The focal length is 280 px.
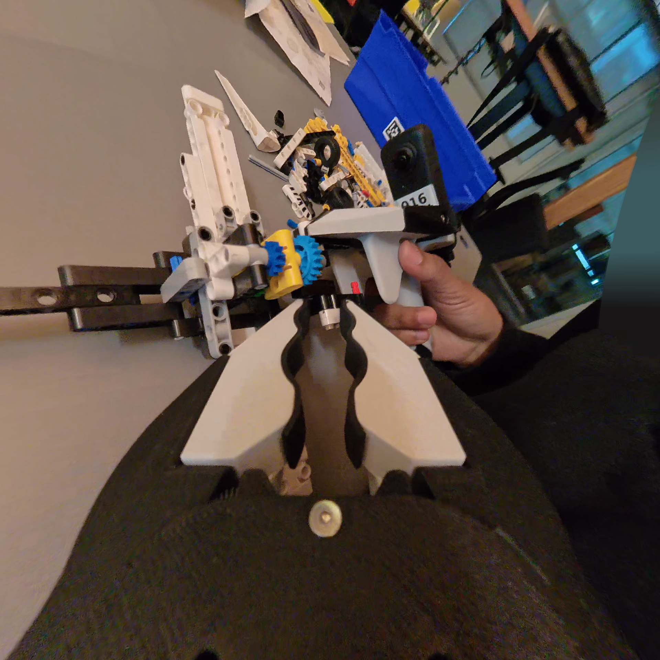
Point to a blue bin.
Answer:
[410,118]

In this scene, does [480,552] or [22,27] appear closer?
[480,552]

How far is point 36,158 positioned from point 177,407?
0.521 feet

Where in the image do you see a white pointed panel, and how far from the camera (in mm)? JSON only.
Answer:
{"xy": [246, 114], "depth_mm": 252}

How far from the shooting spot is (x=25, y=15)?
0.161 metres

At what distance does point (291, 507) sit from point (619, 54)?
22.861 feet

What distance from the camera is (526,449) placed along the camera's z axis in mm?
175

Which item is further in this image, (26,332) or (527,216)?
(527,216)

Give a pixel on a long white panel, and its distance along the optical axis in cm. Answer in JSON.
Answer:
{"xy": [210, 153], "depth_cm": 14.6}

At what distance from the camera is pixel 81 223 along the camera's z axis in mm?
138

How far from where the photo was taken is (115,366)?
124 millimetres

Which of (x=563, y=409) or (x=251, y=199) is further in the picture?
(x=251, y=199)

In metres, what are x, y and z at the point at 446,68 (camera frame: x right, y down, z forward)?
(1.885, -4.224, 4.474)

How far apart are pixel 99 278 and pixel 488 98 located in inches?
70.12

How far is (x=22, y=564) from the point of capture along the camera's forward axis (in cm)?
8.8

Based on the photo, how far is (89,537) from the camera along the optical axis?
5.1 cm

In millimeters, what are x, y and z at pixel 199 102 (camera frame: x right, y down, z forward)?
(-70, -122, 149)

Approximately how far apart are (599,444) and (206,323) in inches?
8.55

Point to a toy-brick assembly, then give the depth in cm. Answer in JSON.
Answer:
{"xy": [250, 264], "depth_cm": 11.4}

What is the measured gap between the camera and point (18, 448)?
3.83 inches

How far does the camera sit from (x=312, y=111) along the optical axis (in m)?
0.364
